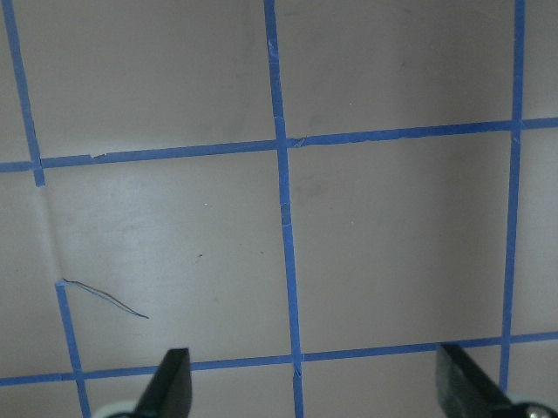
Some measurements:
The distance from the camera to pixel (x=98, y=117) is 39.5 cm.
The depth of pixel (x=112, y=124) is 39.7 cm.
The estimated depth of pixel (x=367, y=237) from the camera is 43.0 cm.
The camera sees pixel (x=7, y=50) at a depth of 38.0 cm.
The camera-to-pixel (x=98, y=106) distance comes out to 39.3 cm.
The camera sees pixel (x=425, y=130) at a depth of 40.8 cm.
